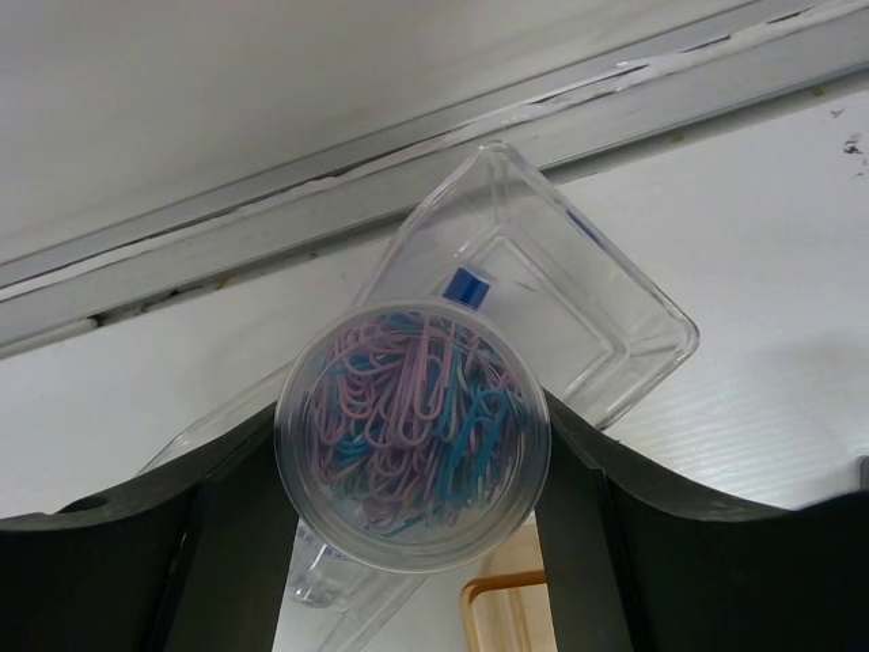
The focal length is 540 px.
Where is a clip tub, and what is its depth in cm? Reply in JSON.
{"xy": [410, 435], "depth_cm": 11.8}
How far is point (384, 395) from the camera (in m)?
0.119
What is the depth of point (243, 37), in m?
0.184
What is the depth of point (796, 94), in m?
0.206
